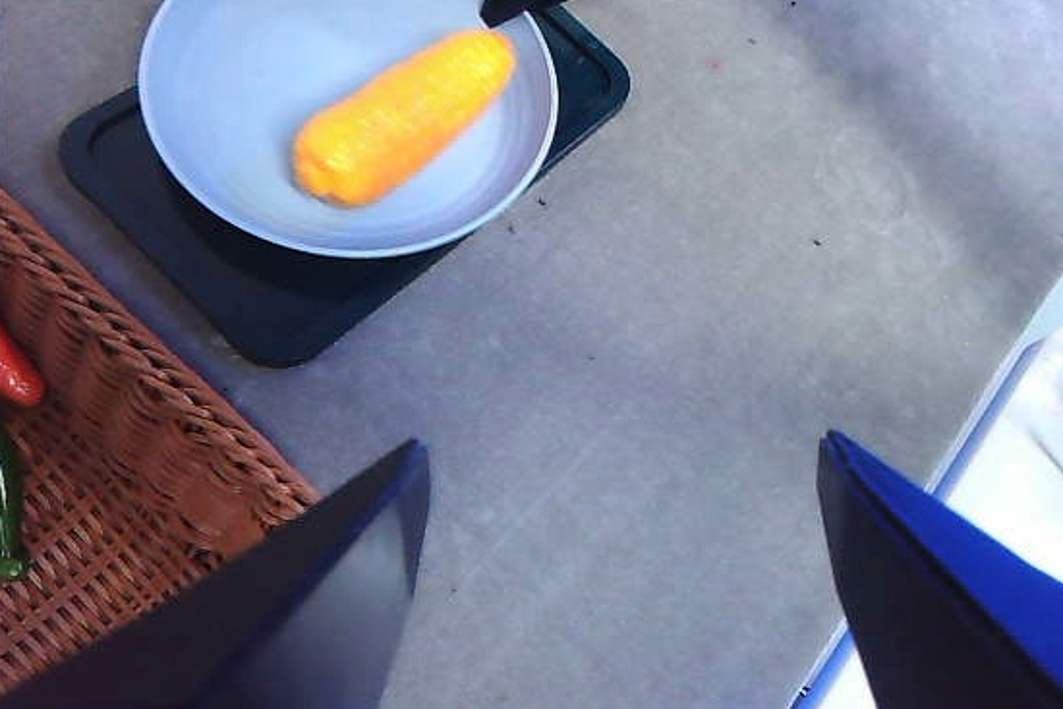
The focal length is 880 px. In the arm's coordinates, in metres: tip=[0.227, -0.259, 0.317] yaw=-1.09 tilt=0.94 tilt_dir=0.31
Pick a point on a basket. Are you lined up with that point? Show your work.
Basket: at (111, 462)
Going straight down, the gripper lands at: (464, 694)
Gap right in the image ≈ -0.154 m
Gap up in the image ≈ 0.079 m
Image right, in the arm's axes = (cos(yaw), sin(yaw)) = (cos(-1.09), sin(-1.09)) = (0.462, -0.887)
Image up, in the arm's axes = (-sin(yaw), cos(yaw)) = (0.887, 0.462)
Move = gap right × image right + gap up × image up = -0.154 × (0.462, -0.887) + 0.079 × (0.887, 0.462) = (-0.001, 0.173) m
Target = tip + move = (0.227, -0.259) + (-0.001, 0.173) = (0.226, -0.086) m
Distance to move = √((-0.001)² + 0.173²) = 0.173 m
Lined up (within 0.02 m)? 0.173 ≥ 0.02, so no
